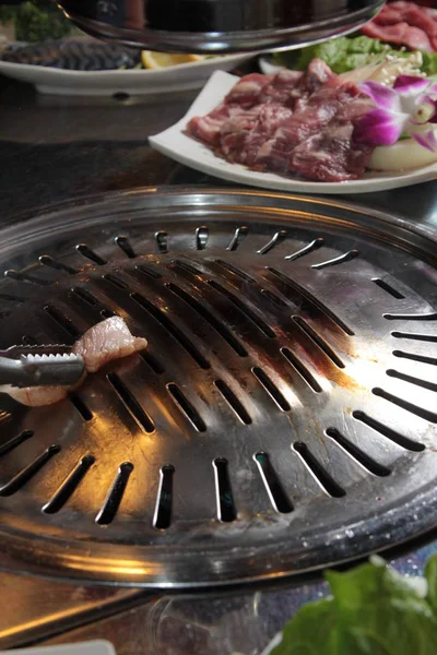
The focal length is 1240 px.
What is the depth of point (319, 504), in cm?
66.1
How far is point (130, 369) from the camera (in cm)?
75.9
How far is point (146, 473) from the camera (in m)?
0.683
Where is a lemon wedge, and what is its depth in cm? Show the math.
Location: (166, 59)
Endpoints: (141, 59), (204, 57)
Apparent size = sqrt((204 - 141)^2 + (59 - 57)^2) = 63 px
True size: about 6.3 cm
Depth = focal length * true size / apparent size = 1240 * 6.3 / 63 = 124.0 cm
